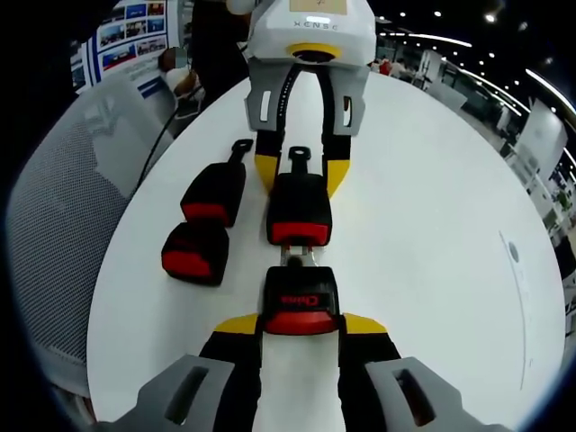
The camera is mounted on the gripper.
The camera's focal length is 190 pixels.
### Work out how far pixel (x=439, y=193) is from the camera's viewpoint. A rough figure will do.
Close to 0.22 metres.

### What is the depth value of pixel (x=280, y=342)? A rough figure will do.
0.12 metres, roughly.

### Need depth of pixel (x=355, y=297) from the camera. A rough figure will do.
About 0.14 metres from the camera.

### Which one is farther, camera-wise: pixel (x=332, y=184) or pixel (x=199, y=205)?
I'd go with pixel (x=332, y=184).

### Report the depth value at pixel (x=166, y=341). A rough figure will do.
That's 0.11 metres.

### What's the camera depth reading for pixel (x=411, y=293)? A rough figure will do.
Pixel (x=411, y=293) sits about 0.14 metres away.

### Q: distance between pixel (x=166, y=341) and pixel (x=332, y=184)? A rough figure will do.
Somewhere around 0.21 metres.

